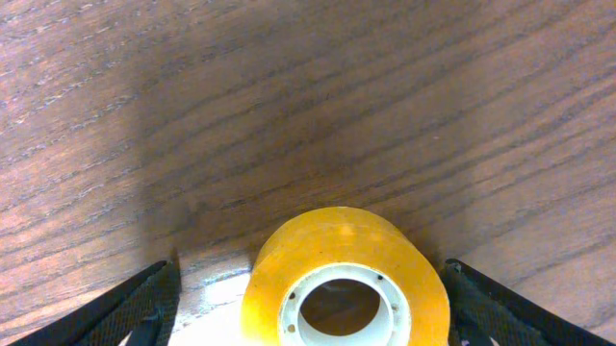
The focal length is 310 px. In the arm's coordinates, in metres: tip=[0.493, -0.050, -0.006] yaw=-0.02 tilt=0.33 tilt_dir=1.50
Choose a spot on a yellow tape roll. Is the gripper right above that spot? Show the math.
Yellow tape roll: at (339, 243)
Going straight down, the gripper lands at: (304, 286)
Gap right in the picture ≈ 0.009 m
Gap up in the picture ≈ 0.019 m
Picture right, in the arm's axes = (cos(yaw), sin(yaw)) = (cos(-0.02), sin(-0.02)) = (1.000, -0.020)
Picture up, in the arm's axes = (-sin(yaw), cos(yaw)) = (0.020, 1.000)
Move = gap right · picture right + gap up · picture up = 0.009 · (1.000, -0.020) + 0.019 · (0.020, 1.000) = (0.009, 0.019) m
New position = tip + move = (0.493, -0.050) + (0.009, 0.019) = (0.502, -0.031) m
Distance to move = √(0.009² + 0.019²) = 0.021 m
Lined up (within 0.02 m)? 0.021 ≥ 0.02, so no
